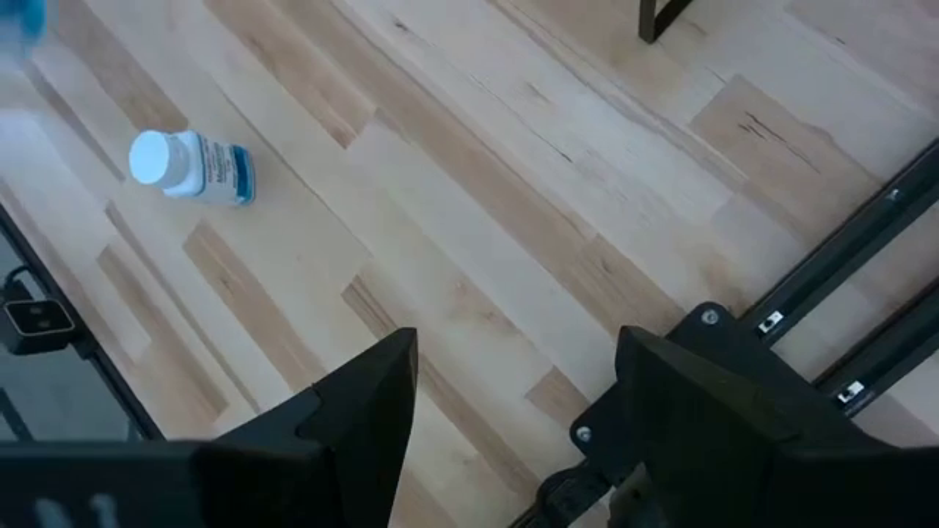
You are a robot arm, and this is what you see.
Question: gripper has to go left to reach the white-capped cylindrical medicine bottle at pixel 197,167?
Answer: Yes

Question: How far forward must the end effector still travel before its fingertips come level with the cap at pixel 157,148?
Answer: Around 0.250m

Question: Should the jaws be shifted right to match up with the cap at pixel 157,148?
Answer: No

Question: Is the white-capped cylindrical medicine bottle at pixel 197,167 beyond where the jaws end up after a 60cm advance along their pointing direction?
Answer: No

